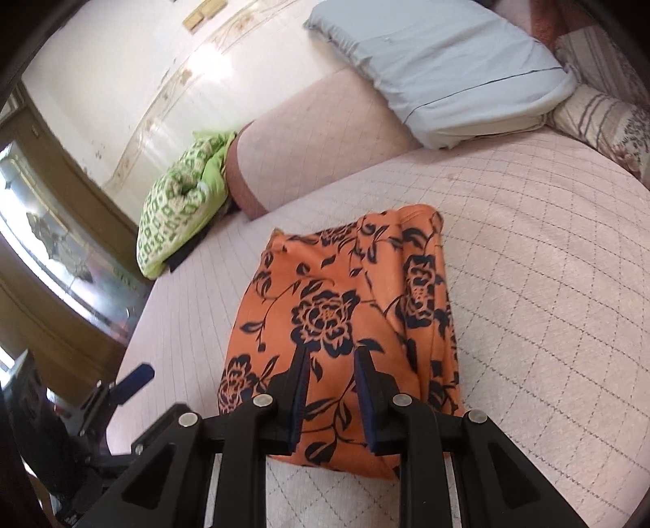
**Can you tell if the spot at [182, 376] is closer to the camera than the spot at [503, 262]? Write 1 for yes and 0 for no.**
0

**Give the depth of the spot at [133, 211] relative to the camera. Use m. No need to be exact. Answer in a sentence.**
The spot at [133, 211] lies at roughly 1.02 m from the camera.

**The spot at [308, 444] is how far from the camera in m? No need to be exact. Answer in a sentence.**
The spot at [308, 444] is at a depth of 0.14 m.

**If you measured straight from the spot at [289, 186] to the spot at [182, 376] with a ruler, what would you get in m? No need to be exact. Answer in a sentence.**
The distance separating the spot at [289, 186] and the spot at [182, 376] is roughly 0.46 m.

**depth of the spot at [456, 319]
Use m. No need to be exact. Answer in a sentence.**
The spot at [456, 319] is at a depth of 0.20 m.

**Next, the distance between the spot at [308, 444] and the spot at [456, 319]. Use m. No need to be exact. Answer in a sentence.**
As the crow flies, the spot at [308, 444] to the spot at [456, 319] is 0.15 m.

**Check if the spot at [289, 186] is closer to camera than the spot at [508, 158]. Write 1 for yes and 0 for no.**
0

